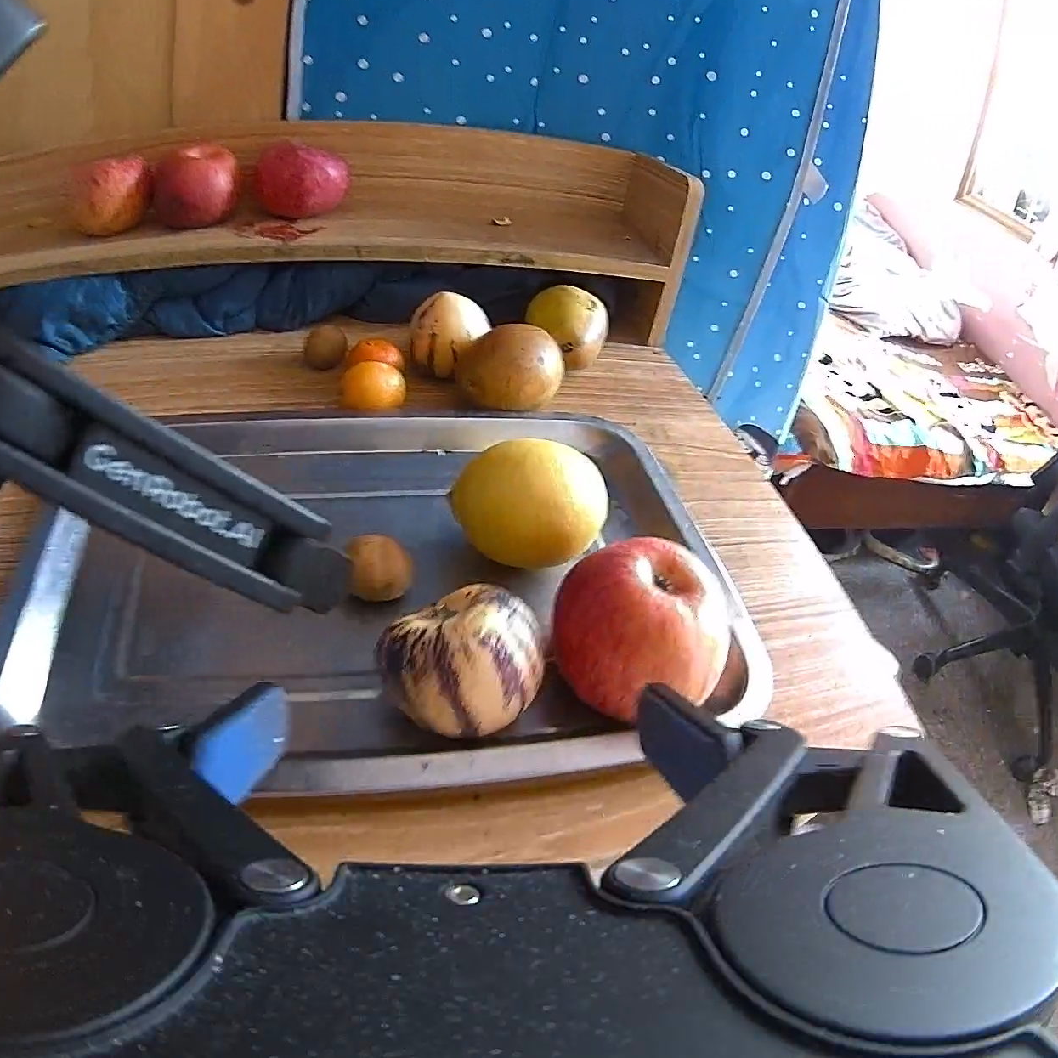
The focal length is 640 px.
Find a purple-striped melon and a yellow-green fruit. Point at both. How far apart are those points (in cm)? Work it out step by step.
Purple-striped melon: at (461, 664), depth: about 18.6 cm
Yellow-green fruit: at (532, 503), depth: about 24.5 cm
Gap across the image: about 5.8 cm
Depth gap = 24.5 - 18.6 = 5.9 cm
Total distance = sqrt(gap across the image^2 + depth gap^2) = sqrt(5.8^2 + 5.9^2) = 8.3 cm
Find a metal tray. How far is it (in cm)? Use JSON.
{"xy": [107, 637], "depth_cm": 22.2}
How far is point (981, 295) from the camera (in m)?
1.778
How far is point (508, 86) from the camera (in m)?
0.410
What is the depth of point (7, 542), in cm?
24.8
